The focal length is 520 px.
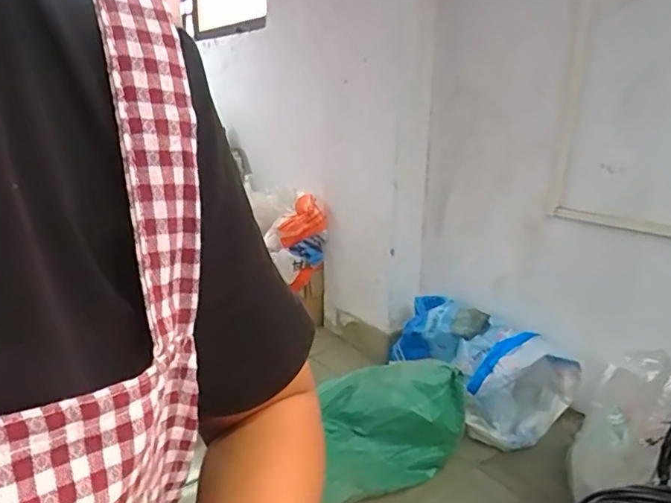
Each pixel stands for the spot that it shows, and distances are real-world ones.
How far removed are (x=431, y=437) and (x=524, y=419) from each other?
0.361 meters

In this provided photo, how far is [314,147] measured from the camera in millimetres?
2077

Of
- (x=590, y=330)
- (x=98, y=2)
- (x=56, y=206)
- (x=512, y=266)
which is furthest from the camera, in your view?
(x=512, y=266)

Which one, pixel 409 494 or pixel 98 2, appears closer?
pixel 98 2

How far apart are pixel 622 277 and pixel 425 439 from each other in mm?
669

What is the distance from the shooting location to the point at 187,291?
0.709 feet

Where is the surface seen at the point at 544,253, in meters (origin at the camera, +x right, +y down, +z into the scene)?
(0.640, 0.007, 1.605)

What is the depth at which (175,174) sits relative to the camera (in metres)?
0.205

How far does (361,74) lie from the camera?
192.2 centimetres

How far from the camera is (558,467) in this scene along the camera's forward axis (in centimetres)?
140.9

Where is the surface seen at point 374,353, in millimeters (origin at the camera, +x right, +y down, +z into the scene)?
(147, 386, 1976)

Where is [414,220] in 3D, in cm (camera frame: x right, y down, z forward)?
(28.2, -10.9, 186.9)

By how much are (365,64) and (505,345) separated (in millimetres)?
1110

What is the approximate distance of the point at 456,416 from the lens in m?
1.354

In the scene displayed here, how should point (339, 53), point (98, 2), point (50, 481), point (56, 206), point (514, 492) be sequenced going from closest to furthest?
point (50, 481), point (56, 206), point (98, 2), point (514, 492), point (339, 53)

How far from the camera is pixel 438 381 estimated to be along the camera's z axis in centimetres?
135.1

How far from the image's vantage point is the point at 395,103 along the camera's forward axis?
186.2 cm

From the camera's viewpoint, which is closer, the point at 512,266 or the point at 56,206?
the point at 56,206

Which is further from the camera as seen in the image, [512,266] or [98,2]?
[512,266]

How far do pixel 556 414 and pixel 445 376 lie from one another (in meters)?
0.416

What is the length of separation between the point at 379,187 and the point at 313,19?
700mm

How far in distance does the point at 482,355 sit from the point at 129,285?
1479 millimetres

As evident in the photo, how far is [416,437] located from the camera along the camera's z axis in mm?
1337
